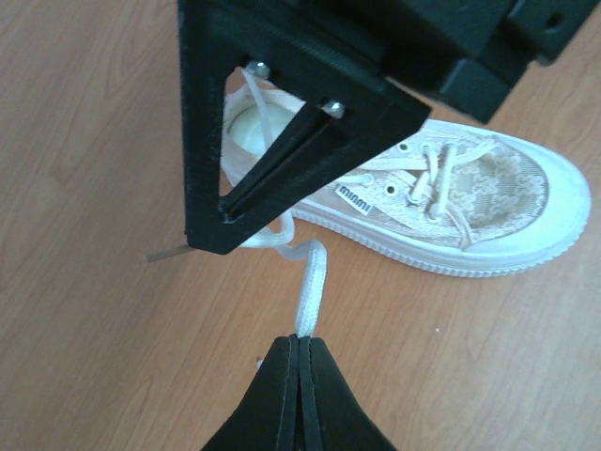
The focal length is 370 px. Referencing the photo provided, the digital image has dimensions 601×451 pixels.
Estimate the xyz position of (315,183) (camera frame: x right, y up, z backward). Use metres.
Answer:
(0.006, 0.013, -0.107)

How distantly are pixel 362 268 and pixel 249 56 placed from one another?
0.22 meters

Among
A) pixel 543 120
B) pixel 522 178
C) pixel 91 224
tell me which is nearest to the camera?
pixel 522 178

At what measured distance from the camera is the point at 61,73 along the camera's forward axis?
35.6cm

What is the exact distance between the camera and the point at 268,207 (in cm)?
11.2

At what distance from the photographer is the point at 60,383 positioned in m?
0.29

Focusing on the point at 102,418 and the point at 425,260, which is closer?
the point at 425,260

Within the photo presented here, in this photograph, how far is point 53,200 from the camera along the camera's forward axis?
1.077 ft

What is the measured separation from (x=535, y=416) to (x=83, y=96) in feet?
1.48

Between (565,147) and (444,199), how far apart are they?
0.420 ft

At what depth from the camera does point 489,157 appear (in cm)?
23.2

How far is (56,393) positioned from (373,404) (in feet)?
0.82

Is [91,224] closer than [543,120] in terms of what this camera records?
No

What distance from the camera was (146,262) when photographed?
11.92 inches

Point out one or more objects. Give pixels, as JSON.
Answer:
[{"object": "flat white lace", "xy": [310, 282]}]

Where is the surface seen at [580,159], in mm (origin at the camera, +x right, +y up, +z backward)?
(208, 50, -266)

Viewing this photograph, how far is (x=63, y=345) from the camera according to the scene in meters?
0.30

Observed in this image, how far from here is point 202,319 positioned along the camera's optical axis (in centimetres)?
28.6
